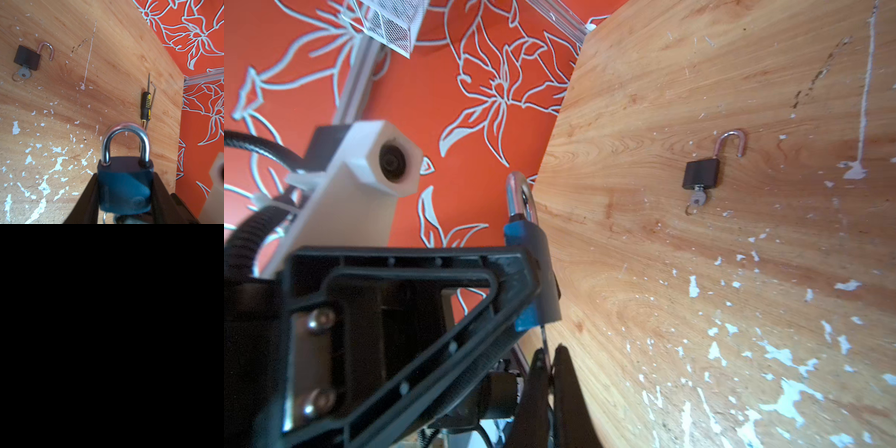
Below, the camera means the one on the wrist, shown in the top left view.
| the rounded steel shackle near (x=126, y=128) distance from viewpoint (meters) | 0.076 |
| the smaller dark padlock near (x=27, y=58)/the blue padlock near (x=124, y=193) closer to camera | blue padlock |
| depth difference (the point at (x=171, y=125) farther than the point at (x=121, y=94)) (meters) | 0.189 |
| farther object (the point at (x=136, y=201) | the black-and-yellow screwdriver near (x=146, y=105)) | black-and-yellow screwdriver near (x=146, y=105) |
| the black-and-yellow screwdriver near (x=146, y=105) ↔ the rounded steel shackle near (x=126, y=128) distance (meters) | 0.355 |
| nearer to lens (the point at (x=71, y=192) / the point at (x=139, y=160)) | point at (x=139, y=160) |
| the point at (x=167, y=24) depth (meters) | 0.491 |
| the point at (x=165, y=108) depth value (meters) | 0.541 |
